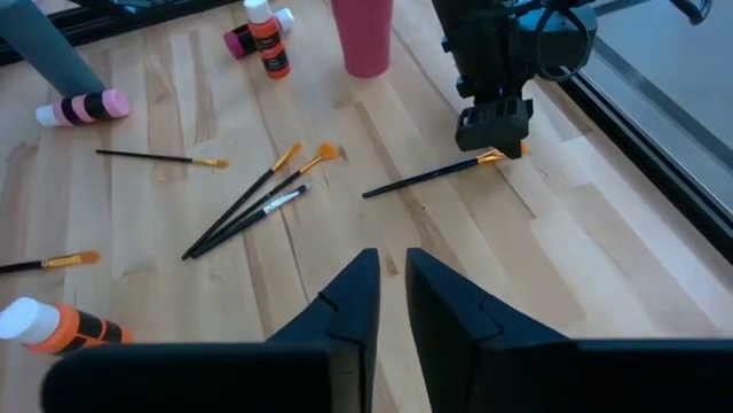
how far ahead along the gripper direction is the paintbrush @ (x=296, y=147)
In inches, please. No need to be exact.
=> 13 inches more.
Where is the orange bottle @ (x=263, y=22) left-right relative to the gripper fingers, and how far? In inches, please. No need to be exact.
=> That's 5 inches left.
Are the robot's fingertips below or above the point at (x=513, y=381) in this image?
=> The robot's fingertips appear above the point at (x=513, y=381) in the image.
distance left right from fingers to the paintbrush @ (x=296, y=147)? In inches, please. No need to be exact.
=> 4 inches left.
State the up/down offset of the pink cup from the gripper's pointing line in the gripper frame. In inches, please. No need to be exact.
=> Move 2 inches up.
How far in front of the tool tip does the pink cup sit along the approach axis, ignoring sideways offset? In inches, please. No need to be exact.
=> Close to 16 inches.
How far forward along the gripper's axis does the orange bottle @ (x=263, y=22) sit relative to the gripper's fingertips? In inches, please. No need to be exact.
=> 15 inches along the approach axis.
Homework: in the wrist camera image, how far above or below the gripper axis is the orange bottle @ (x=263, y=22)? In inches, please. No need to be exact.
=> I'd say 4 inches up.
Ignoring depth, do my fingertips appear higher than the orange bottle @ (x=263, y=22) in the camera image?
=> No.
